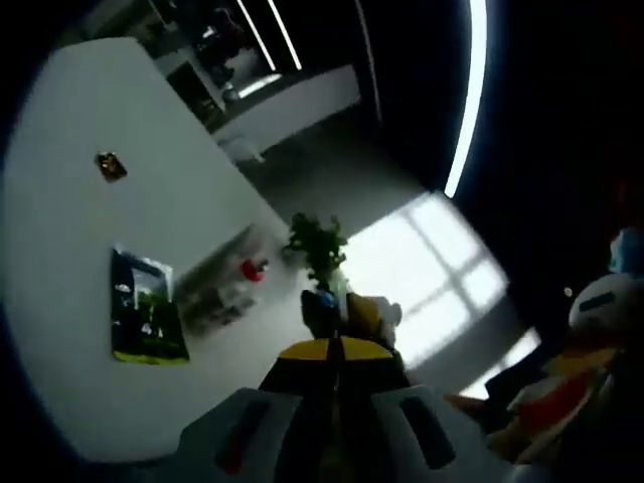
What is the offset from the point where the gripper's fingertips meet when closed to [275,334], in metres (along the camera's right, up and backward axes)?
(-0.137, -0.204, -0.404)

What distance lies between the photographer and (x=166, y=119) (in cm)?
47.7

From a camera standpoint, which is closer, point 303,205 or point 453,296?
point 453,296

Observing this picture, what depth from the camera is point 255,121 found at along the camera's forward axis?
242.6 centimetres

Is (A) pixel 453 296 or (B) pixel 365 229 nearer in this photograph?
(A) pixel 453 296

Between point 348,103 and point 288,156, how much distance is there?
54.27 inches

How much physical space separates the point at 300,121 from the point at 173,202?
9.435ft

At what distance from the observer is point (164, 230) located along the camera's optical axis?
319 mm

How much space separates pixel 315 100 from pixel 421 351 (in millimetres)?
3483

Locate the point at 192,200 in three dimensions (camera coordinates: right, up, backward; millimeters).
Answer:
(-357, 105, -482)

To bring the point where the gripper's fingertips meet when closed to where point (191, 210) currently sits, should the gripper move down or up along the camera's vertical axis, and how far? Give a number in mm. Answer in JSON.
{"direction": "up", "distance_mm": 124}

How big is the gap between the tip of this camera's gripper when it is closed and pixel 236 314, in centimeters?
21.5

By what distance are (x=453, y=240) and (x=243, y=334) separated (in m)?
2.662

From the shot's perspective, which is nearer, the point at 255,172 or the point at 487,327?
the point at 487,327

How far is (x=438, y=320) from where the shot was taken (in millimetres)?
2084

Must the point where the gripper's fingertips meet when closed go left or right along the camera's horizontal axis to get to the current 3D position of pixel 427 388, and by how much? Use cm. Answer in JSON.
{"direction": "right", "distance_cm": 3.5}

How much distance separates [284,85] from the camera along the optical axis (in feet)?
7.568

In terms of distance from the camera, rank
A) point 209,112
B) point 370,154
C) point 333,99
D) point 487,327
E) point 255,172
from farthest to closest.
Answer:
point 255,172
point 370,154
point 333,99
point 209,112
point 487,327

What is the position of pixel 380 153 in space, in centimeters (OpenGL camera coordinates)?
(86.2, 139.0, -315.8)

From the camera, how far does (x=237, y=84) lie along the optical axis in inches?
137.79

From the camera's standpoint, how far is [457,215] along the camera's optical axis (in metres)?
2.476

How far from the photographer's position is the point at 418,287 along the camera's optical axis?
228.8cm

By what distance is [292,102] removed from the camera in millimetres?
2426

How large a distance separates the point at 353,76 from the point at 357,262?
103.67 inches

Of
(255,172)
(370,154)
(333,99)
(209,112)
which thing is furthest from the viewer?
(255,172)

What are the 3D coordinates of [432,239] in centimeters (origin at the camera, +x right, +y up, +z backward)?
(131.5, 0.5, -245.5)

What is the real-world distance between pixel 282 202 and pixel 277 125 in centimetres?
117.2
